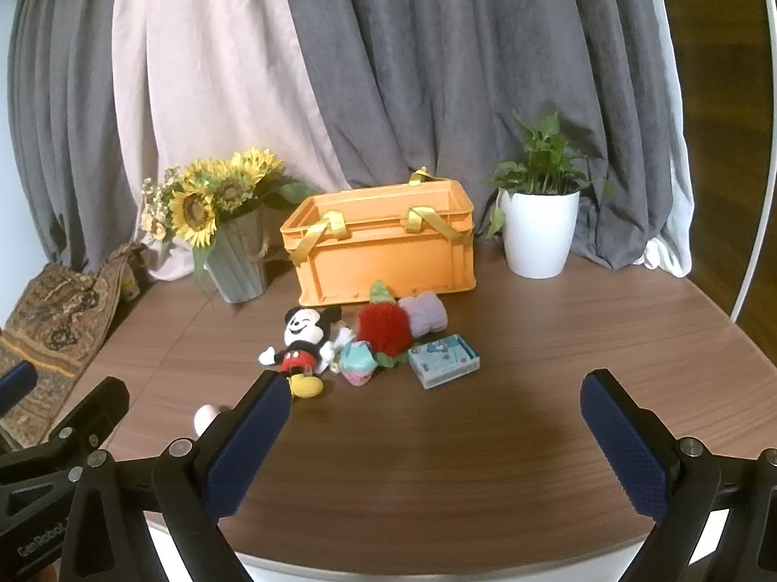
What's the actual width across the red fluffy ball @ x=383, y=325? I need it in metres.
0.065 metres
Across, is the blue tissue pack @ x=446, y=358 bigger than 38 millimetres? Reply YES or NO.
YES
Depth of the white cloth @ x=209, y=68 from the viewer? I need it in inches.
19.8 inches
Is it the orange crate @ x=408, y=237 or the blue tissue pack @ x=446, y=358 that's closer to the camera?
the blue tissue pack
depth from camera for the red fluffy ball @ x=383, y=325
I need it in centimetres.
42.1 centimetres
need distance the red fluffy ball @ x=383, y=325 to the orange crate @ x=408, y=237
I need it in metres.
0.149 metres
